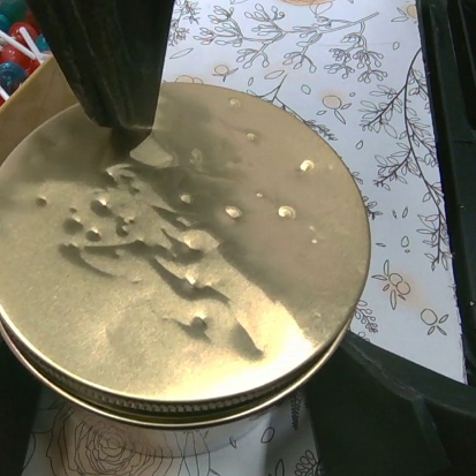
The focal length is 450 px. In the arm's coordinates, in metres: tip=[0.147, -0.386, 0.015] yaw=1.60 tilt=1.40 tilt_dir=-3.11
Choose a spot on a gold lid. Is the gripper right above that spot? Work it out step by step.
Gold lid: at (176, 274)
Where the gripper would land: (172, 317)
Offset right in the image ≈ 0.000 m
Offset up in the image ≈ -0.018 m (measured parallel to the ground, though from here the point appears above the landing spot)
Image right, in the arm's axes = (cos(yaw), sin(yaw)) = (cos(1.60), sin(1.60)) = (-0.029, 1.000)
Image up, in the arm's axes = (-sin(yaw), cos(yaw)) = (-1.000, -0.029)
Move = offset right × image right + offset up × image up = 0.000 × (-0.029, 1.000) + (-0.018) × (-1.000, -0.029) = (0.018, 0.001) m
Target = tip + move = (0.147, -0.386) + (0.018, 0.001) = (0.165, -0.385) m
Distance to move = √(0.018² + 0.001²) = 0.018 m
Lined up (within 0.02 m)? 0.018 < 0.02, so yes
